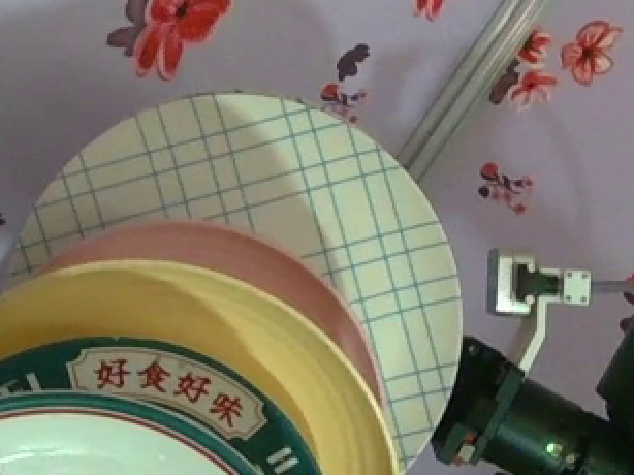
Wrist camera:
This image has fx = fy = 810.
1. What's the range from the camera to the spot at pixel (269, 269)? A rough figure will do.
It's about 36 centimetres away.
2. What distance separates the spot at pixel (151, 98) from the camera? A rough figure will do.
Looks like 65 centimetres.
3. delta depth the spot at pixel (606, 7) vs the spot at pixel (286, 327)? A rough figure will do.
Approximately 50 centimetres.
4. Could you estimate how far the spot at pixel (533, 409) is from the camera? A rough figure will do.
47 centimetres or so.
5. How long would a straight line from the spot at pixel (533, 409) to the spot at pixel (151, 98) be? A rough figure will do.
I'd say 38 centimetres.
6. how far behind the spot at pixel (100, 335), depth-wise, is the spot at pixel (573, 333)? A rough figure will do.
48 centimetres more distance.
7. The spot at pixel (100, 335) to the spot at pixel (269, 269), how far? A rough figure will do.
Somewhere around 8 centimetres.
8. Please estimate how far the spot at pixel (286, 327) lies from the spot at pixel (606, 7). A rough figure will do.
roughly 66 centimetres
